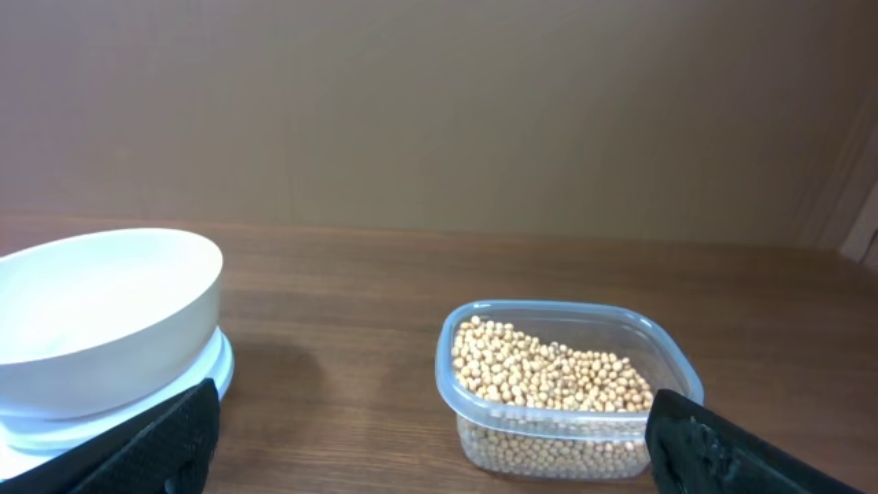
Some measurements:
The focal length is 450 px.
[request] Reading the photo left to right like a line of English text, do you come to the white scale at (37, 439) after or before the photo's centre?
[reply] before
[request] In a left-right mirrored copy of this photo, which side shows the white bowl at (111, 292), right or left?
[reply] right
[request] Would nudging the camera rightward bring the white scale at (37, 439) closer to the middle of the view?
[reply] no
